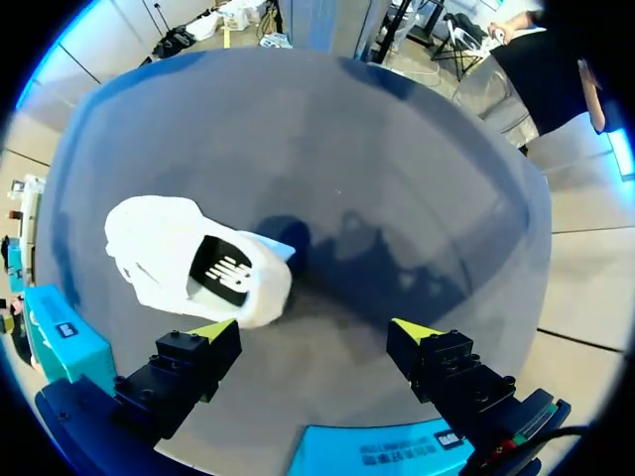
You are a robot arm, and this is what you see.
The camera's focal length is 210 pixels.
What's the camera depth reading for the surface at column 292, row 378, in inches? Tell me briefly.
Around 9.8 in.
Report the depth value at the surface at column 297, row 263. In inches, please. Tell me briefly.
About 10.0 in.
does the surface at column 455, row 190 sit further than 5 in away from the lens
Yes.
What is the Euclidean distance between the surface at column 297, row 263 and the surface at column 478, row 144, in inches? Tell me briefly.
My estimate is 16.1 in.
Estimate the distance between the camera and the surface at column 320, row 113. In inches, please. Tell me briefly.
Maybe 10.4 in.
